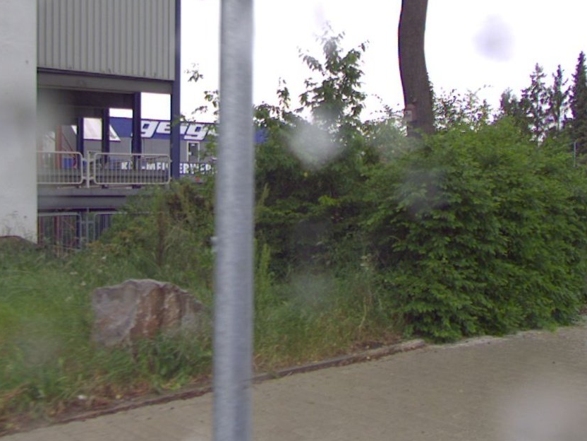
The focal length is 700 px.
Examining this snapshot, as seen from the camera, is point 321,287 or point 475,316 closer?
point 321,287

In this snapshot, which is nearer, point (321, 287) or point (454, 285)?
point (321, 287)

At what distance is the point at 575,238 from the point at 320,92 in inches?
166

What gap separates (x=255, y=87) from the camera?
266 centimetres

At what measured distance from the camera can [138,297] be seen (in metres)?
5.88

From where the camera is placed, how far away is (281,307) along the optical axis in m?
7.67

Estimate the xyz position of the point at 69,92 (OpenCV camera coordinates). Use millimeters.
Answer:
(-6514, -3587, 19790)

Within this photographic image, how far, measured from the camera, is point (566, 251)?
10424 mm

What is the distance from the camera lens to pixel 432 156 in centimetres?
857

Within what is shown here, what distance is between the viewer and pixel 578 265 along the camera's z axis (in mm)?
10329

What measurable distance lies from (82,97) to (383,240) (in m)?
13.9

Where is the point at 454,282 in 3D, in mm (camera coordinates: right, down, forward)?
(1826, 680, 8384)

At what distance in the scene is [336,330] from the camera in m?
7.33

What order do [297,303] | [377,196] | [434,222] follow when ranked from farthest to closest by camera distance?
[377,196] > [434,222] > [297,303]

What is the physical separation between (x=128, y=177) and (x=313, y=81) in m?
9.89

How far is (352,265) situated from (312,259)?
1.20m

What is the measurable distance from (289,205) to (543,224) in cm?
322

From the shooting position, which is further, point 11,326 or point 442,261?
point 442,261

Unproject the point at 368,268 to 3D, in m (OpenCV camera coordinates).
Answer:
(0.82, 0.52, 7.98)

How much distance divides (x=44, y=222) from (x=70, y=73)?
42.4 feet

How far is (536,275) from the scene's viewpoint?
9312mm

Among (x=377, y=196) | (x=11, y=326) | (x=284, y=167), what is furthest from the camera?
(x=284, y=167)

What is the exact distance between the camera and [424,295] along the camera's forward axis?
8.34 meters
